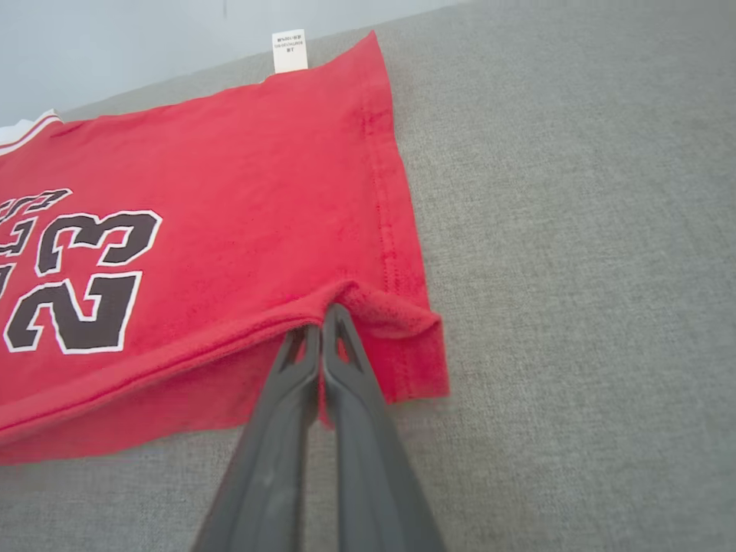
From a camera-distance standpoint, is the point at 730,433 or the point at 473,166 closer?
the point at 730,433

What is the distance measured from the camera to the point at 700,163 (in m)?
0.185

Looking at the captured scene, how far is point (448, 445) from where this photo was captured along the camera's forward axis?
5.34 inches

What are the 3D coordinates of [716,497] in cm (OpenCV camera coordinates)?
(10.8, 6.9, 12.0)

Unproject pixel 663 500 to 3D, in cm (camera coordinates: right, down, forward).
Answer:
(9.3, 7.0, 12.2)

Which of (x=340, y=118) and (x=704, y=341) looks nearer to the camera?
(x=704, y=341)

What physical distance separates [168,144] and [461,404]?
0.226 m

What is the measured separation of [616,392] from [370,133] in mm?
162

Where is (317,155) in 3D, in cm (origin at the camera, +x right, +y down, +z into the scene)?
(-2.7, -6.5, 20.1)

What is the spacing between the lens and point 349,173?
19.2cm

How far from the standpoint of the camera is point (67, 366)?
15.2 centimetres

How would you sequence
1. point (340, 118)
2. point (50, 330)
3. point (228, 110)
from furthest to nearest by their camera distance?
point (228, 110) → point (340, 118) → point (50, 330)

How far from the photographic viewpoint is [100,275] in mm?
174

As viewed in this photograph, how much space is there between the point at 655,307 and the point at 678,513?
0.070 m

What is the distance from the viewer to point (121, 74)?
47.9cm

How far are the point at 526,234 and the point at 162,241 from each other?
0.174 metres

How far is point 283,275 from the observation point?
161 millimetres

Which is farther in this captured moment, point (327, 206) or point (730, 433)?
point (327, 206)

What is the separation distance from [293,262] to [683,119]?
0.214 meters

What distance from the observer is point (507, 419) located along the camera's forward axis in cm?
13.7

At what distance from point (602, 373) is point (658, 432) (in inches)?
0.94

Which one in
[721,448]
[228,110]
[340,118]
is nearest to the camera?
[721,448]

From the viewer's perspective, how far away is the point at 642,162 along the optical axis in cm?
18.8
